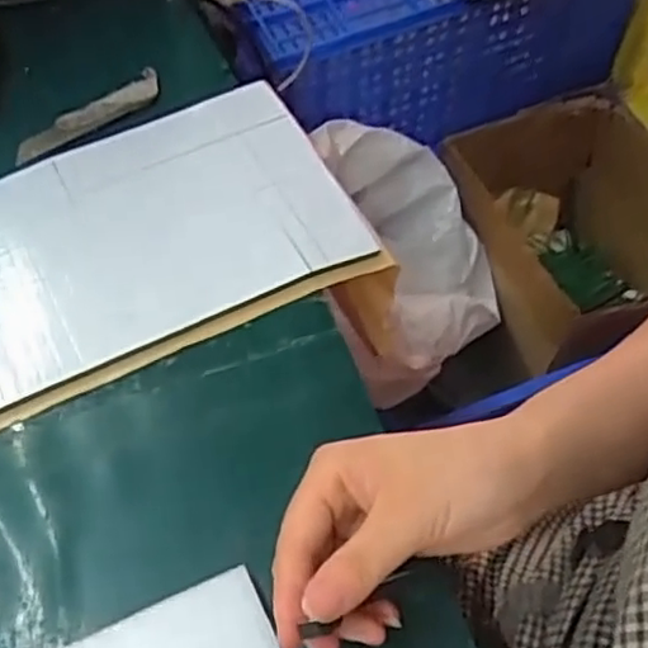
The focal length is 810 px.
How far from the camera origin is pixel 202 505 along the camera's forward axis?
0.370 meters

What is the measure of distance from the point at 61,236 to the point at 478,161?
814 mm

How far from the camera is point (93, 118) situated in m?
0.520

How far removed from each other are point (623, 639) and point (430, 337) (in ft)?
2.173

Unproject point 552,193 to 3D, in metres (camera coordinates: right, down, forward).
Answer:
(0.341, -0.189, 1.299)

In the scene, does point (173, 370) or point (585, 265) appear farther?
point (585, 265)

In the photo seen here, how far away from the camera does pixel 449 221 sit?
3.508 feet

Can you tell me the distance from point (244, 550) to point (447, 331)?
61.2cm

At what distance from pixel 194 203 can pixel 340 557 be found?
0.834ft

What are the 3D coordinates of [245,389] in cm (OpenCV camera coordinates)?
(-4.1, 3.5, 41.2)

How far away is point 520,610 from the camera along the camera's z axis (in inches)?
17.97

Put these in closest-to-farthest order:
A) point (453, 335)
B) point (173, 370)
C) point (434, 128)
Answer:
point (173, 370)
point (453, 335)
point (434, 128)

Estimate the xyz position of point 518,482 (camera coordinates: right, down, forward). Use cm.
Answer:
(7.4, 6.2, 31.4)

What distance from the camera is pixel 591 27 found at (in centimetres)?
125.8

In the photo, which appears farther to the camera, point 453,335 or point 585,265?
point 585,265

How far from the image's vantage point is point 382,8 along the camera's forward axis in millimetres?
1118

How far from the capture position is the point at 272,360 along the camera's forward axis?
1.383 feet

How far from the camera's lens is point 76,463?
1.276ft

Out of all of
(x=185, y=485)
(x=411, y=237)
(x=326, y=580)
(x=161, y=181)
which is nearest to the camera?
(x=326, y=580)

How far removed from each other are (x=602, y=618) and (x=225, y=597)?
7.24 inches

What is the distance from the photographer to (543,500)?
1.072 ft

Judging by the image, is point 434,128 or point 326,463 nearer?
point 326,463

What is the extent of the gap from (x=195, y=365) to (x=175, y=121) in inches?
6.84
